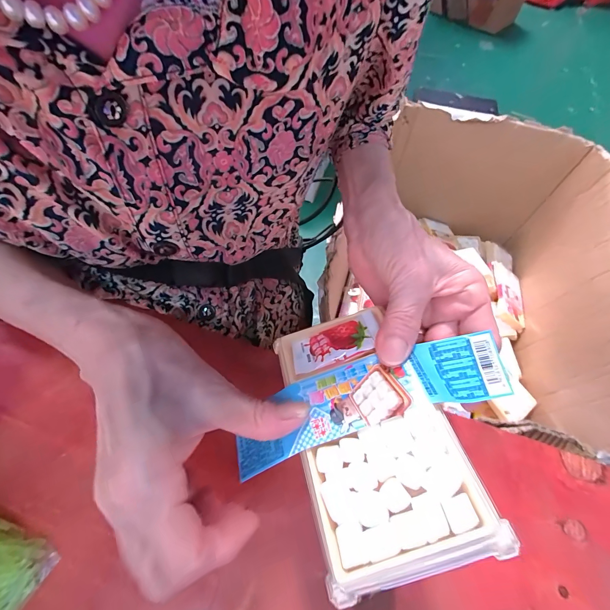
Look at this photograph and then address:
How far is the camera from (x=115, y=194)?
17.2cm

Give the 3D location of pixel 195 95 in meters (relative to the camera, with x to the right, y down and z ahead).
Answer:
(-0.052, -0.100, 0.149)

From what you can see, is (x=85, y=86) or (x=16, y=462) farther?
(x=16, y=462)

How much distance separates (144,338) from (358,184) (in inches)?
6.92

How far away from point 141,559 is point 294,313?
250 mm

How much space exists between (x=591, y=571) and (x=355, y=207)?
28.6 cm

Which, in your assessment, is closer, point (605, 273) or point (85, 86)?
point (85, 86)

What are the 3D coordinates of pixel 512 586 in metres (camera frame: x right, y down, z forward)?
(0.131, 0.178, 0.198)

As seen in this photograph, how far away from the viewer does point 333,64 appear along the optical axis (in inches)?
6.17

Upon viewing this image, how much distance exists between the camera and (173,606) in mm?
191

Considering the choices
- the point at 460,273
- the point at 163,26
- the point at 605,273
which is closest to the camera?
the point at 163,26

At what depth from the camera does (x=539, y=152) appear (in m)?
0.649

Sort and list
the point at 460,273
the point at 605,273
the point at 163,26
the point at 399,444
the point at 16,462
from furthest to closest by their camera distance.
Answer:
the point at 605,273 > the point at 16,462 > the point at 460,273 > the point at 399,444 > the point at 163,26

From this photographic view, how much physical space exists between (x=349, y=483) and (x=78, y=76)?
0.712ft

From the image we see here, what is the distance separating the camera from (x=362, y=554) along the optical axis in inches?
5.30

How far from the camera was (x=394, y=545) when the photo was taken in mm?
132

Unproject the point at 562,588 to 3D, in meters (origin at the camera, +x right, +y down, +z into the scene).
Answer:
(0.163, 0.179, 0.198)

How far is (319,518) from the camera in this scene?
144 millimetres

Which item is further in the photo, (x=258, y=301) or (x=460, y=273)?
(x=258, y=301)

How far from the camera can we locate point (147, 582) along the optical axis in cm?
13.3

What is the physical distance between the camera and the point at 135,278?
0.283 m

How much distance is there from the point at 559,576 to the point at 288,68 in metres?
0.331

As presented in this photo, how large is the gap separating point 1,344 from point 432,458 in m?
0.343
